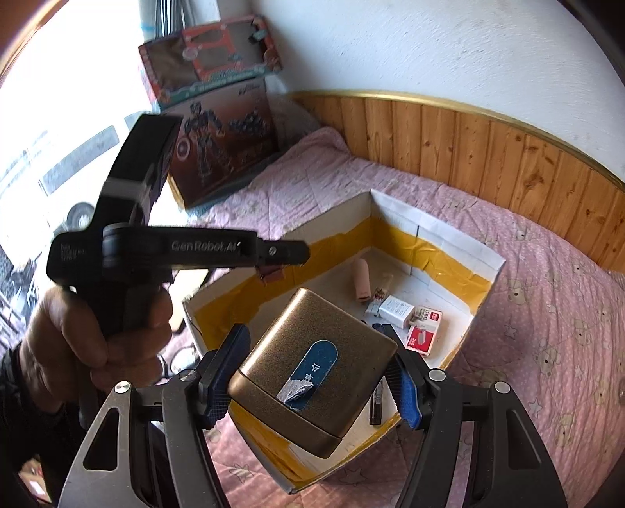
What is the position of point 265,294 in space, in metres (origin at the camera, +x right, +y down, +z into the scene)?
(-0.063, 0.040, 0.315)

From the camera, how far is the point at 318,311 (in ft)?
0.29

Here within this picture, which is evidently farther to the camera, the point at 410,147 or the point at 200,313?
the point at 410,147

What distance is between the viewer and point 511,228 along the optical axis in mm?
398

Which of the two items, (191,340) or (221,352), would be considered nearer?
(221,352)

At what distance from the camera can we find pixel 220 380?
0.07m

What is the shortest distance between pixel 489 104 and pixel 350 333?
23.36 inches

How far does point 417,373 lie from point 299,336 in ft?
0.15

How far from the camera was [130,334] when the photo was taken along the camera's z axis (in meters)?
0.11

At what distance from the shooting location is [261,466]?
0.20 m

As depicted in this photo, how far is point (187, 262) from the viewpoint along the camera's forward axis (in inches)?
3.99

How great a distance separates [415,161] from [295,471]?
70.7cm

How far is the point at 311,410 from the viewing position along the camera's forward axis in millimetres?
72

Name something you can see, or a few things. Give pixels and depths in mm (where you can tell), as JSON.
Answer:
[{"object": "box", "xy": [457, 250], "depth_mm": 264}, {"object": "bed", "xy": [547, 312]}, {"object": "gold case", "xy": [312, 371], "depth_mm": 78}]

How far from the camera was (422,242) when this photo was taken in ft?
1.01

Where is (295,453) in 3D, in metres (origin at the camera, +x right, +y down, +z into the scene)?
(-0.019, 0.213, 0.209)

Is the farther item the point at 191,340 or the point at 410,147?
the point at 410,147

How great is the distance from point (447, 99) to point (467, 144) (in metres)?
0.12
